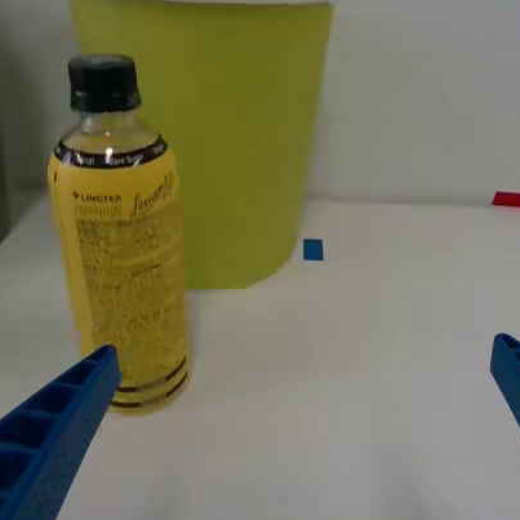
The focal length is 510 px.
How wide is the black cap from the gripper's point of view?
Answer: I'd put it at 29 millimeters.
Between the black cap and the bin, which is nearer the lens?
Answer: Going with the black cap.
